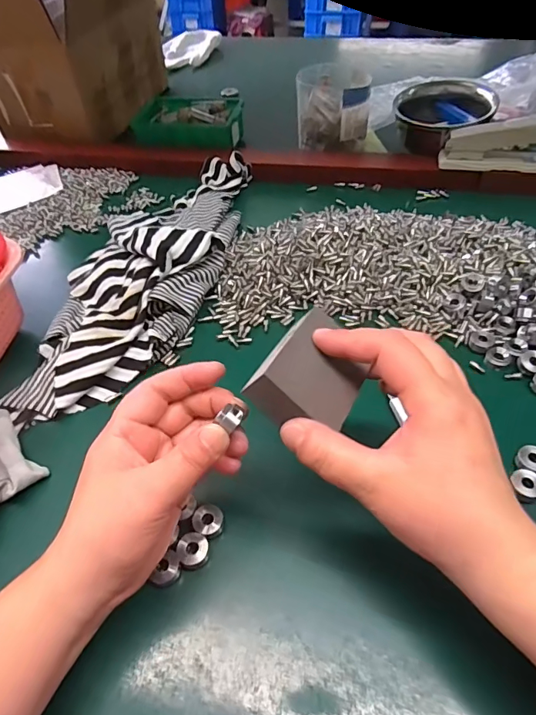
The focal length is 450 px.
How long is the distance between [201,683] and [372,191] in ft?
1.761

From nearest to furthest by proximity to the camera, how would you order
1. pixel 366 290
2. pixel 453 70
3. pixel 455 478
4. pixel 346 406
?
pixel 455 478, pixel 346 406, pixel 366 290, pixel 453 70

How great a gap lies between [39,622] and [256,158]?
0.590 m

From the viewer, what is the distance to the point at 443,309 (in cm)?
41.5

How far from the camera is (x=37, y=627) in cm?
21.1

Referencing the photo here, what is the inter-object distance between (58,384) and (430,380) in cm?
29.5

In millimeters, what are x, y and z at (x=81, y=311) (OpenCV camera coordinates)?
(-180, -44, 433)

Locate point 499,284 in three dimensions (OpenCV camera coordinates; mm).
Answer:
(207, -65, 402)

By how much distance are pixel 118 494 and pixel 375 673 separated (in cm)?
16.9

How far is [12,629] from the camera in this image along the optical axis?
0.692ft

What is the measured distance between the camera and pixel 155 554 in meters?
0.245

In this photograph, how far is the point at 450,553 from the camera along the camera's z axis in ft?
0.650

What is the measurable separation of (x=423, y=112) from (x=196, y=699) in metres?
0.714

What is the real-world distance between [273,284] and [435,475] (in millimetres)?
280

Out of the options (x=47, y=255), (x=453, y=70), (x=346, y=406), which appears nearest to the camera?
(x=346, y=406)

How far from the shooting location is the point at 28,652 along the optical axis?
0.209m

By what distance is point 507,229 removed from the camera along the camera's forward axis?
479mm

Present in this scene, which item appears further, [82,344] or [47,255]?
[47,255]

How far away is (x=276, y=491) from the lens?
32.6 centimetres

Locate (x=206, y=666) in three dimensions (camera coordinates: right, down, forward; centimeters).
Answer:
(-3.4, 17.1, 24.8)

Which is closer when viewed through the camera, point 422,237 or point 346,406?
point 346,406

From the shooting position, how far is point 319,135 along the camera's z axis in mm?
619
